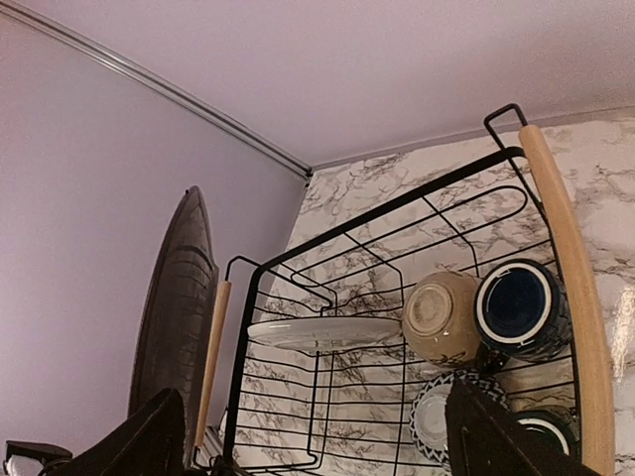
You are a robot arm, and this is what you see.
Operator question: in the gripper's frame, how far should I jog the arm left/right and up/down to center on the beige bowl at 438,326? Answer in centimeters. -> 13.1 cm right, then 13.8 cm down
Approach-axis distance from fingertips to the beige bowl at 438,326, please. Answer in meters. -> Approximately 0.188 m
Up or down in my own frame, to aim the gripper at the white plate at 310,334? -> Down
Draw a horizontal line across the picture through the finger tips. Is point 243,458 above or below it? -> Below
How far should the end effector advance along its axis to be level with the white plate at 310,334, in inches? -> Approximately 8.5 in
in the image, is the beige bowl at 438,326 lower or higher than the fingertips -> Higher
